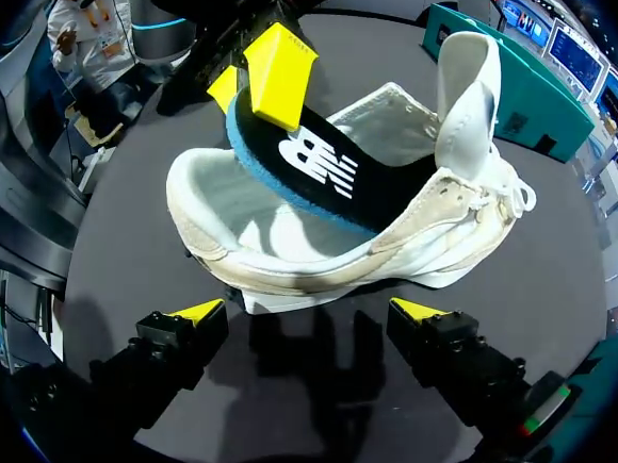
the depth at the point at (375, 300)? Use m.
0.168 m
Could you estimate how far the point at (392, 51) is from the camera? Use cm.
34.7 cm
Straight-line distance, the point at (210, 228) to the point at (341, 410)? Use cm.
16.3 cm
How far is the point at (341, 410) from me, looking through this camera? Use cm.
13.3 cm
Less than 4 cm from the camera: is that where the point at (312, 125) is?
no
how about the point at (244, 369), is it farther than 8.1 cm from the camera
yes
